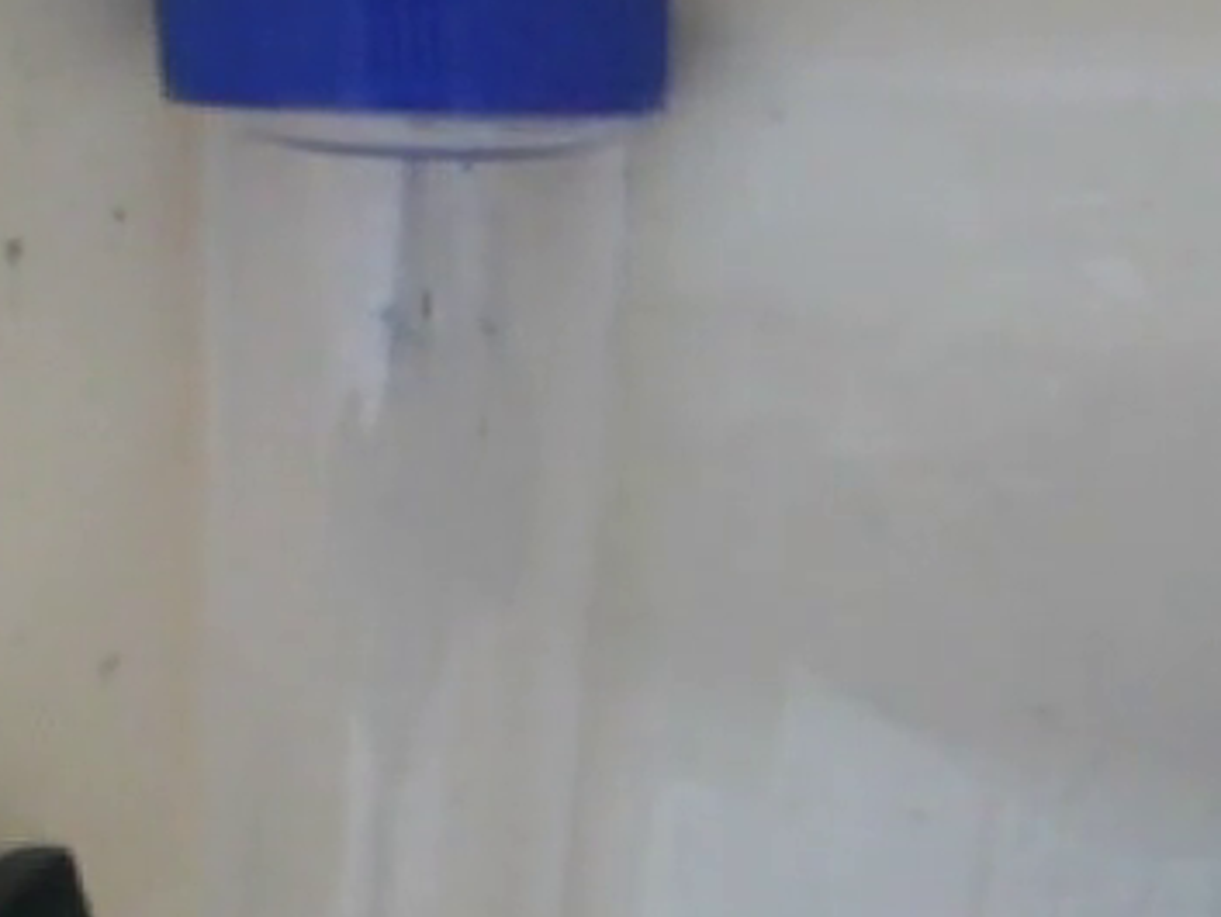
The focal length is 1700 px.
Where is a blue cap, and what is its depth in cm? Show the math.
Pixel: (368, 1)
Opposite edges: (157, 3), (665, 3)
Size in the image = 665 - 157 = 508 px
Real size ≈ 3.1 cm
Distance from the camera = focal length × real size / size in the image = 1700 × 3.1 / 508 = 10.4 cm
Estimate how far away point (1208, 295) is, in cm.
12.0
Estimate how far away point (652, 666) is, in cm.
13.9
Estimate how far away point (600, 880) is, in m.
0.145
